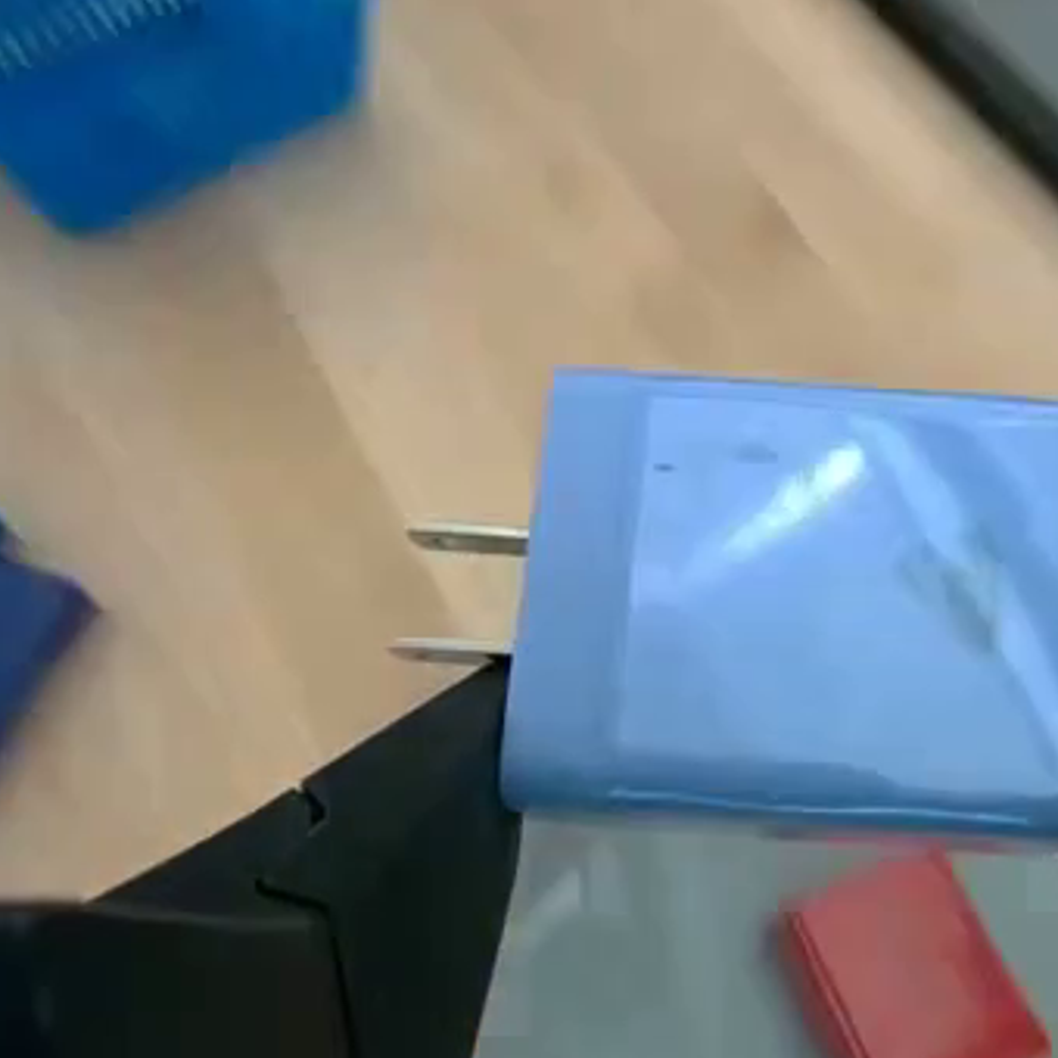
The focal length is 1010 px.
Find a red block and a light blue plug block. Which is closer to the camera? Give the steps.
Red block: at (922, 1019), depth ~ 23.0 cm
Light blue plug block: at (807, 645), depth ~ 9.5 cm
Depths: 9.5 < 23.0
Closer: light blue plug block
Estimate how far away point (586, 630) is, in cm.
9.5
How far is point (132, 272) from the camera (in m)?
0.337
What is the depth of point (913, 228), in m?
0.399
